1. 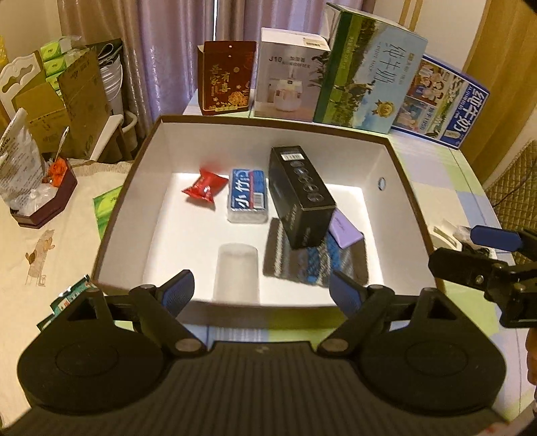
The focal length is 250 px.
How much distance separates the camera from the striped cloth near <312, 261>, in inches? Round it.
12

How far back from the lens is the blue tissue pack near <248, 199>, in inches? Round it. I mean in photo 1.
14

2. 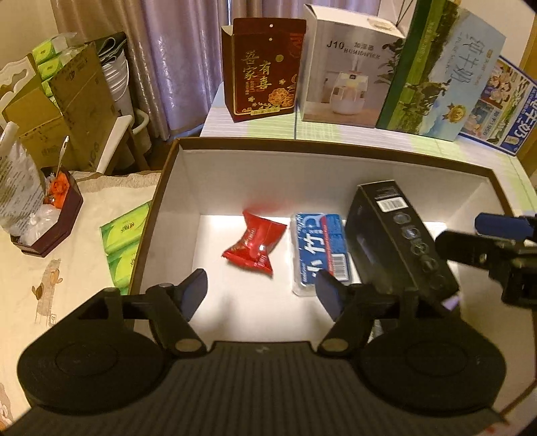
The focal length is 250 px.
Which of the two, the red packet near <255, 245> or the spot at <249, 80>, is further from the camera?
spot at <249, 80>

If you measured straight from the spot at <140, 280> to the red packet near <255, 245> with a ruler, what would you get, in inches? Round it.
5

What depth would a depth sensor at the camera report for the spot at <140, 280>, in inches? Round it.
5

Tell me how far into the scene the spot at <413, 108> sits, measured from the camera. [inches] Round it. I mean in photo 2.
14

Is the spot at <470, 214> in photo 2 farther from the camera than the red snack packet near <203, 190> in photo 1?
No

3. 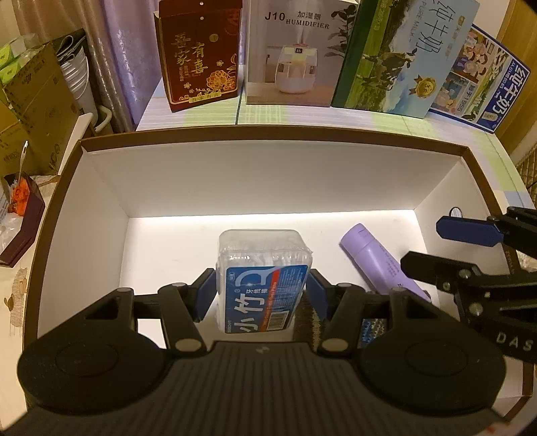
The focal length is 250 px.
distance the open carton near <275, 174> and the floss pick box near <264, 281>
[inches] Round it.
4

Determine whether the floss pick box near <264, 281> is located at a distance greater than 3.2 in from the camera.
Yes

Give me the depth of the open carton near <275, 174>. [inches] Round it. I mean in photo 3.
8

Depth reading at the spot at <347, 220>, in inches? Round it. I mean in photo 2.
10

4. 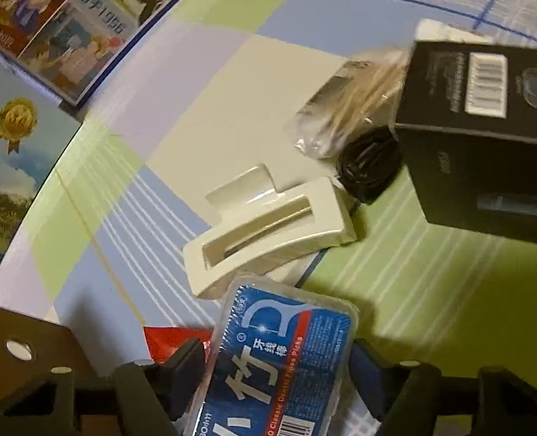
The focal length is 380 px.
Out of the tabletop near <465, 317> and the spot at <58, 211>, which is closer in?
tabletop near <465, 317>

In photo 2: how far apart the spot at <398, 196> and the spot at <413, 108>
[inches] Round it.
10

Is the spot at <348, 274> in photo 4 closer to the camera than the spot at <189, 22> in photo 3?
Yes

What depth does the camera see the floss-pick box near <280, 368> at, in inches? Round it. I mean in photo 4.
5

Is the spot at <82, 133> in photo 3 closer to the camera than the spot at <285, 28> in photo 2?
No

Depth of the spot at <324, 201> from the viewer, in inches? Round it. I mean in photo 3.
10

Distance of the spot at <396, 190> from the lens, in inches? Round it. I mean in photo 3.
9

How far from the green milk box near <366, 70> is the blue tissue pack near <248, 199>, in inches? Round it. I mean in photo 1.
14

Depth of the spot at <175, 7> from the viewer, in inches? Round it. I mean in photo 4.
16

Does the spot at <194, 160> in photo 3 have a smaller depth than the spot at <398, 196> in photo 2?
Yes

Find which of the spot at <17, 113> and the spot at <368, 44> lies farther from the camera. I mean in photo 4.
spot at <17, 113>

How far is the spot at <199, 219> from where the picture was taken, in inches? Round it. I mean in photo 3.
10

